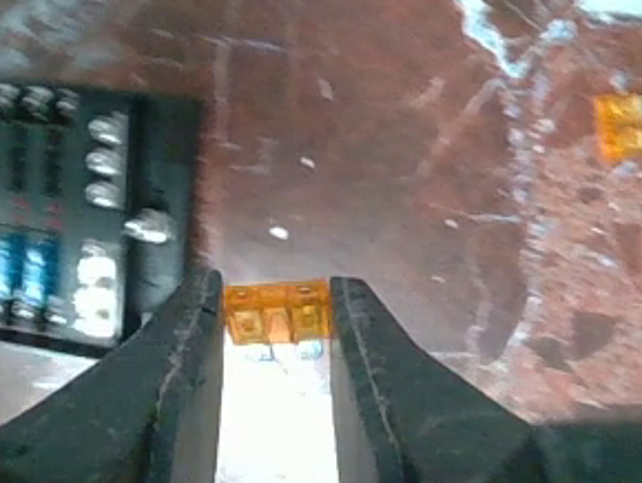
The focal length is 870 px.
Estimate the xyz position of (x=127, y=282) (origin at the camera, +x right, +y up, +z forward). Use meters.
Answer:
(-0.061, -0.013, 0.270)

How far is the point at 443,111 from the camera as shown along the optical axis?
26.2cm

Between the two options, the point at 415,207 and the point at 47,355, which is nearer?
the point at 415,207

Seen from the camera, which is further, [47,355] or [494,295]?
[47,355]

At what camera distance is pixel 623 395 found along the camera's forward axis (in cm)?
26.3

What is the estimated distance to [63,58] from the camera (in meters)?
0.29

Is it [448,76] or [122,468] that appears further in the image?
[448,76]

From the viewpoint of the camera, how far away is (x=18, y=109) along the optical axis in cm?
26.8

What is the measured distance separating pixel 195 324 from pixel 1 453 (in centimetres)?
4.6

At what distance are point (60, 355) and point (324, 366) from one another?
84mm

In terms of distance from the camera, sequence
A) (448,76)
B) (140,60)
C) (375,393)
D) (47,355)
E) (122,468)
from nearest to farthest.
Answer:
1. (122,468)
2. (375,393)
3. (448,76)
4. (140,60)
5. (47,355)

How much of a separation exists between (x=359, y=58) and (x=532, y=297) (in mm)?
89

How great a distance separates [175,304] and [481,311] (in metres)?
0.16

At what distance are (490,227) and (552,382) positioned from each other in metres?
0.05

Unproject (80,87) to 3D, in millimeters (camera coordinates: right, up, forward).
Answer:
(-74, 47, 262)

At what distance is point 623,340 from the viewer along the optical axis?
0.26 m

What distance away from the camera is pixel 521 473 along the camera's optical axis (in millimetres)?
41

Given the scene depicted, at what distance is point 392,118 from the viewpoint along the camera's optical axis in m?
0.27

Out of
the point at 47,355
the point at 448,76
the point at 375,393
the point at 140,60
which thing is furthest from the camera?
the point at 47,355

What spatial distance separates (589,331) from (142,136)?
0.15 meters

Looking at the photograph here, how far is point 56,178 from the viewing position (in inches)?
10.56

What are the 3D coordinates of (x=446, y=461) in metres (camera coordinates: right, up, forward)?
(0.010, -0.018, 0.072)

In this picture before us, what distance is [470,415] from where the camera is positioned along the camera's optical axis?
8.7 centimetres
